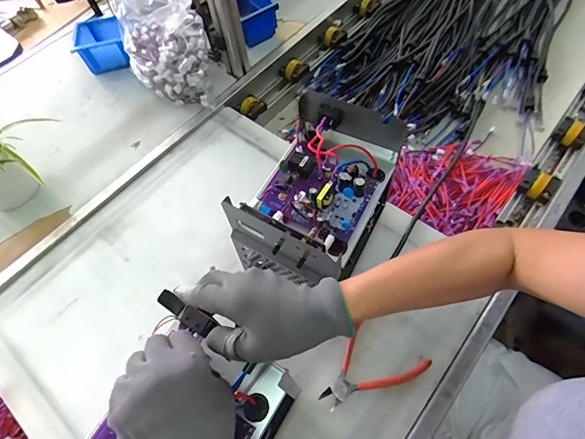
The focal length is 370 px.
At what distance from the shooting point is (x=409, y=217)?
60.7 centimetres

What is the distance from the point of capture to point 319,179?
48.7 cm

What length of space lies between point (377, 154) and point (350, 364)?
28.7 cm

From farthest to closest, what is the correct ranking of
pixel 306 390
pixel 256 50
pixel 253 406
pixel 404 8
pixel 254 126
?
pixel 404 8
pixel 256 50
pixel 254 126
pixel 306 390
pixel 253 406

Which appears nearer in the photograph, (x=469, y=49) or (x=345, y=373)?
(x=345, y=373)

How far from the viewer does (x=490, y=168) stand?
2.270 ft

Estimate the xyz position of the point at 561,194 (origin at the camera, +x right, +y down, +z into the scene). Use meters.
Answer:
(0.428, -0.040, 0.593)

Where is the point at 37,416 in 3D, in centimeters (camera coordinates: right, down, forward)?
(-35.0, 27.0, 50.9)

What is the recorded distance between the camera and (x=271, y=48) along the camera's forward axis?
2.727 feet

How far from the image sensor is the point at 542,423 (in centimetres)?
26.8

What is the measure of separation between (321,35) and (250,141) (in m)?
0.366

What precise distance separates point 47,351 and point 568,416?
63.2 centimetres

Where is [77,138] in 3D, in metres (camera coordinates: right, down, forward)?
(-0.432, -0.162, 0.743)

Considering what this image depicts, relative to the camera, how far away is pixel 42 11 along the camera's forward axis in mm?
1158

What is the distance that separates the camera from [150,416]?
274 millimetres

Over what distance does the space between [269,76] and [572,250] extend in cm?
67.8

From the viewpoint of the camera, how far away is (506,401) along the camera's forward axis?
0.549 m

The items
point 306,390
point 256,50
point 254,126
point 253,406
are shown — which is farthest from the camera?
point 256,50

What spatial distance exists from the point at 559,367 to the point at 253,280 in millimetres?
836

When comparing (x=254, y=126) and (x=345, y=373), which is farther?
(x=254, y=126)

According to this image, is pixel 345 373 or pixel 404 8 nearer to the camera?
pixel 345 373

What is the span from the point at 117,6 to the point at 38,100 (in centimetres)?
30.8

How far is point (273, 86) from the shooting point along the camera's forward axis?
2.747 feet
